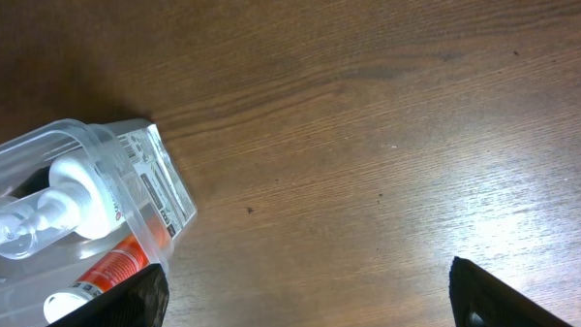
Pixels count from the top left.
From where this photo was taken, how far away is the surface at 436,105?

10.5 in

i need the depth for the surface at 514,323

2.6 in

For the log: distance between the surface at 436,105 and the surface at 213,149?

8.0 in

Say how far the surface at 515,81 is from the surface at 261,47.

8.4 in

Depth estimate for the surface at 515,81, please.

10.0 in

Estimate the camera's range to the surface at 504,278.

11.9 in

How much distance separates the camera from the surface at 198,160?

11.9 in

